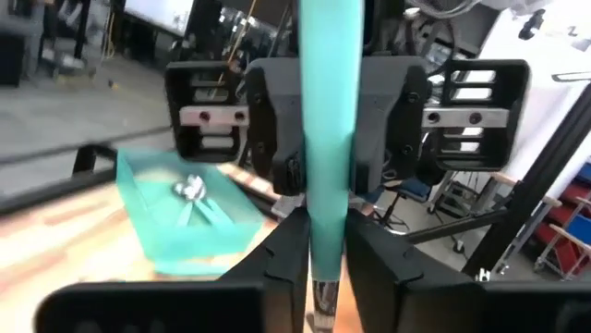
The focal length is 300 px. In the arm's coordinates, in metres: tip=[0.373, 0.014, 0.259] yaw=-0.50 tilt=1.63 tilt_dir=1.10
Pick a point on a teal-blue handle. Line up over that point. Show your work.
Teal-blue handle: at (322, 120)
Where the gripper would land: (326, 221)
Error right in the image ≈ -0.019 m
Error up in the image ≈ -0.018 m, ignoring height (the point only appears above the landing spot because of the viewpoint)
Image right, in the arm's axes = (cos(yaw), sin(yaw)) = (cos(-0.50), sin(-0.50)) = (0.878, -0.479)
Image up, in the arm's axes = (-sin(yaw), cos(yaw)) = (0.479, 0.878)
Move = error right × image right + error up × image up = -0.019 × (0.878, -0.479) + (-0.018) × (0.479, 0.878) = (-0.025, -0.007) m
New position = tip + move = (0.373, 0.014) + (-0.025, -0.007) = (0.348, 0.007) m
Distance to move = √((-0.025)² + (-0.007)²) = 0.026 m
Lined up already (within 0.02 m)? 0.026 ≥ 0.02, so no
